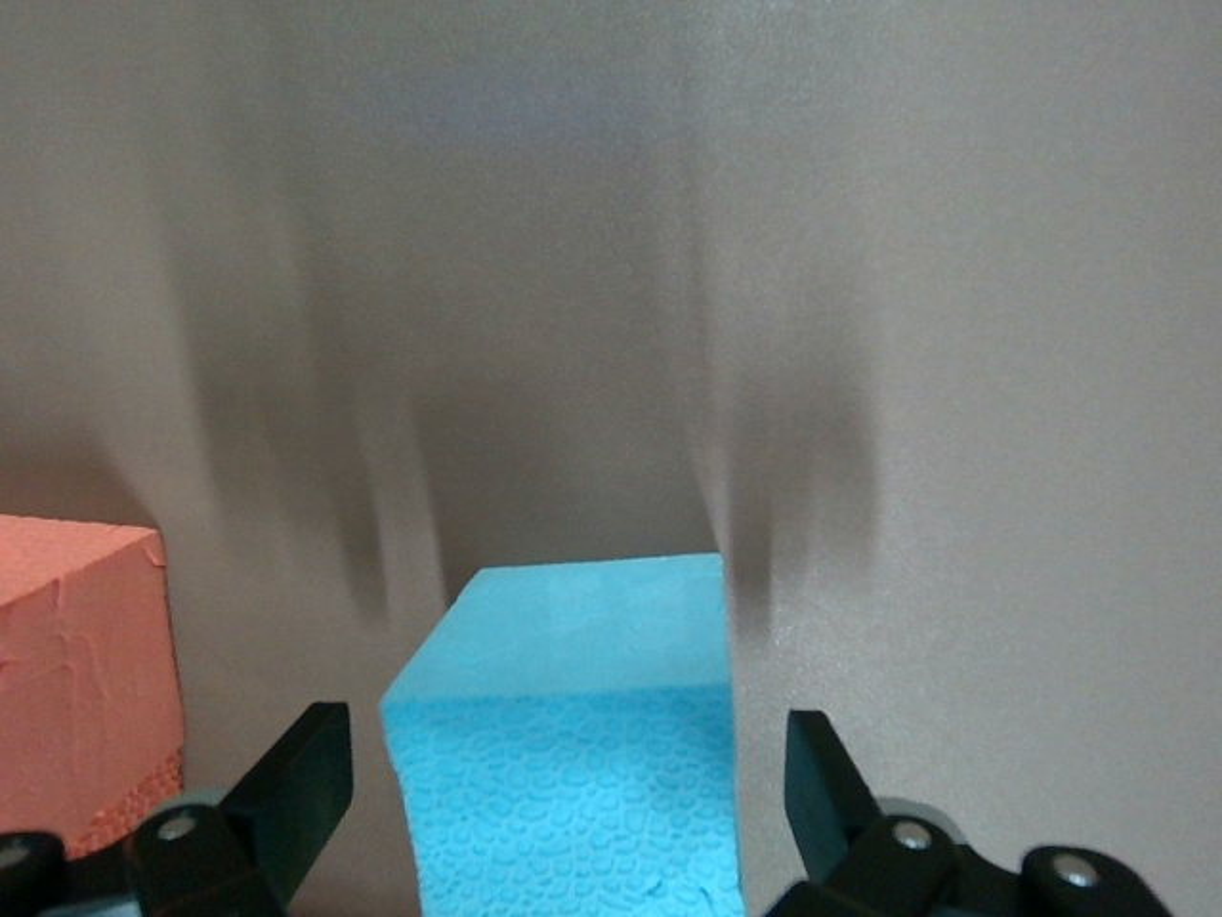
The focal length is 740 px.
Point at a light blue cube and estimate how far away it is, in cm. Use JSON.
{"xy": [566, 744], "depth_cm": 11.9}
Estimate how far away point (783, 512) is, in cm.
17.1
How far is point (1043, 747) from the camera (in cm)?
17.9
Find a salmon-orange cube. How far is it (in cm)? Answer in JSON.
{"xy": [77, 669], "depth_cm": 16.5}
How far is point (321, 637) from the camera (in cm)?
18.9
